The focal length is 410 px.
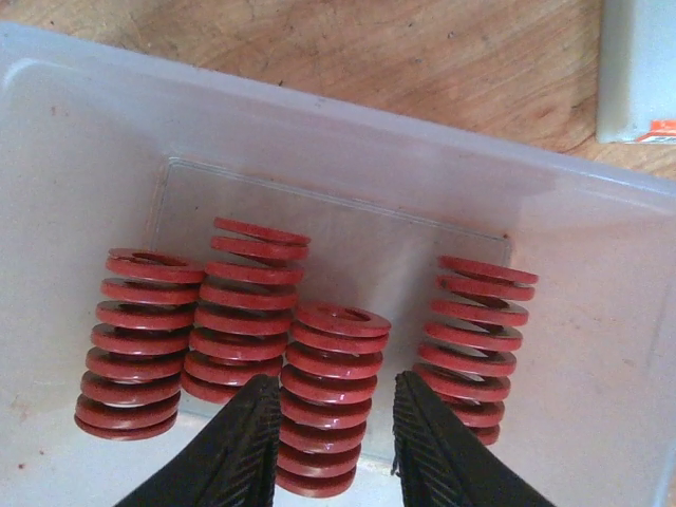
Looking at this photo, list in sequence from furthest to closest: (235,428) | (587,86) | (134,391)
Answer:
(587,86) > (134,391) > (235,428)

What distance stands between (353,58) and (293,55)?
0.070ft

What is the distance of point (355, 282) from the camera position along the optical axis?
0.146 metres

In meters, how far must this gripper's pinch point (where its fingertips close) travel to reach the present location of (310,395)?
0.021

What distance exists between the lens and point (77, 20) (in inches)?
5.65

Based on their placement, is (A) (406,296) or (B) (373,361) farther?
(A) (406,296)

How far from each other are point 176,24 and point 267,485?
0.148 m

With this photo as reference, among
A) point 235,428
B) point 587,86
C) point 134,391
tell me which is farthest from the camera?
point 587,86

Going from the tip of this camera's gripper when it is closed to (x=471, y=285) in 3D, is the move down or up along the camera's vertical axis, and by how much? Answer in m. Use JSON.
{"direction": "up", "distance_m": 0.023}

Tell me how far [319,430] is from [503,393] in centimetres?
5.3

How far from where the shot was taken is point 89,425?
11.4 cm

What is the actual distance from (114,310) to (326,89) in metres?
0.099

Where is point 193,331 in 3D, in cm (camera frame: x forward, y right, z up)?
(12.2, -4.2, -2.4)

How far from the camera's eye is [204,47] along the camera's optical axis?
14.4cm

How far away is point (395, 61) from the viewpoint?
144mm

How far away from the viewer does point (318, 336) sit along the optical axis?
0.373 ft

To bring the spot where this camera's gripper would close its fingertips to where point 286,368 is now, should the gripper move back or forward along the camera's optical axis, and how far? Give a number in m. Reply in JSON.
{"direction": "forward", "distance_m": 0.027}

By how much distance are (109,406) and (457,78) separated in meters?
0.154

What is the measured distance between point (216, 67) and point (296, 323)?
0.309 ft

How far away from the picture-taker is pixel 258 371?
122 mm

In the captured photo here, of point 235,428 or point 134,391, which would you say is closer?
point 235,428

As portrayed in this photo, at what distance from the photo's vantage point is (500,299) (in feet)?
0.396

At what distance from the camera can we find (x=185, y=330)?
12.7 centimetres

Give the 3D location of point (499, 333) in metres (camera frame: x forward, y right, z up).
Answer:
(0.118, 0.048, -0.024)

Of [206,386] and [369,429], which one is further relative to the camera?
[369,429]

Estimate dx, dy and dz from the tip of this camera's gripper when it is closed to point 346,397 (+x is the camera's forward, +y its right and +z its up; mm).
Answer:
(19, 3, -8)

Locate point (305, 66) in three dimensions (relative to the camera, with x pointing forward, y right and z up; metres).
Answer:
(0.144, -0.010, 0.065)
